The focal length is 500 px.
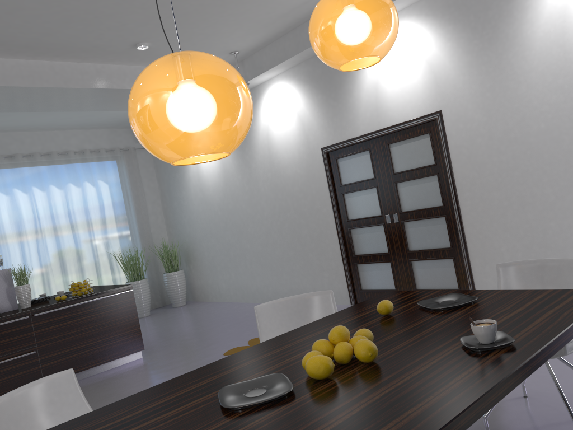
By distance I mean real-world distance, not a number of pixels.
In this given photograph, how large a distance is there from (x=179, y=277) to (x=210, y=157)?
25.6 feet

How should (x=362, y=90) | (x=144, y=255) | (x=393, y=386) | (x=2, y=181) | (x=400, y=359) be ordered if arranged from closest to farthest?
(x=393, y=386) → (x=400, y=359) → (x=362, y=90) → (x=2, y=181) → (x=144, y=255)

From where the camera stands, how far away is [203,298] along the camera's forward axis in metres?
9.15

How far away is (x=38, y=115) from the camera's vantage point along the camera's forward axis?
24.9 feet

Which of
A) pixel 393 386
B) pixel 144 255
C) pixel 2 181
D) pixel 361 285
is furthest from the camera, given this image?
pixel 144 255

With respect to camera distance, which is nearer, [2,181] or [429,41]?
[429,41]

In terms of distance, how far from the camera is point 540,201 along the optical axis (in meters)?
4.48

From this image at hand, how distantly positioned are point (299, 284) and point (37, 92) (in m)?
4.11

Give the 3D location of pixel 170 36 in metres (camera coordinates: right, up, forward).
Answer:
(-1.29, 1.99, 5.52)

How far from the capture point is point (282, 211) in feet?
23.5

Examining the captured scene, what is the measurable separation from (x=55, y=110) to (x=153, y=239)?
370 centimetres

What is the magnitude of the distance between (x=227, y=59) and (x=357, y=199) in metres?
2.58

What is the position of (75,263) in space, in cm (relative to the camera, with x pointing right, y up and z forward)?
(-365, -84, 856)

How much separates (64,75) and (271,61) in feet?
8.16

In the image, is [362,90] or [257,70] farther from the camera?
[257,70]

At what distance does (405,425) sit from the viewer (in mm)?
1168

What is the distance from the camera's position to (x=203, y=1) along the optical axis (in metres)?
4.84

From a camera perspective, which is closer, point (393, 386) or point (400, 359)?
point (393, 386)

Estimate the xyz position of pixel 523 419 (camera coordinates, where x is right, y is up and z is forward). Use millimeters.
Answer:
(1274, -1096, 2667)

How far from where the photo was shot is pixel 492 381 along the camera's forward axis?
1.33 metres

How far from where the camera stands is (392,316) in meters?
2.22

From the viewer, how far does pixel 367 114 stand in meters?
5.78

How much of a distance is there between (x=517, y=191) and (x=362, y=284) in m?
2.31
